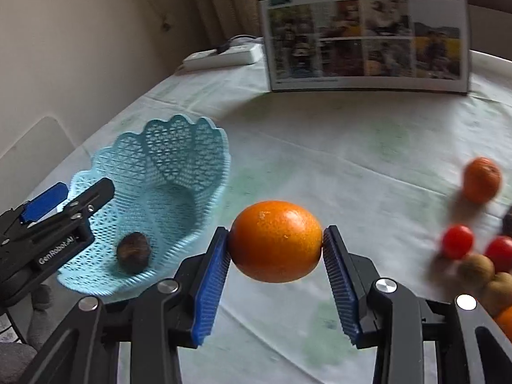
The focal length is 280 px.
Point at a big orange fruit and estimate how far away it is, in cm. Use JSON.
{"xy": [275, 238], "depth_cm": 10.4}
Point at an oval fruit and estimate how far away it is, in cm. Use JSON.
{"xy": [482, 175], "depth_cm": 17.8}
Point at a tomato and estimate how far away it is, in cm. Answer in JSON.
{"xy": [457, 240], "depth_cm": 15.5}
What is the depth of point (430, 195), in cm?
21.2
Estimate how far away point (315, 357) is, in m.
0.143
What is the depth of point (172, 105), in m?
0.471
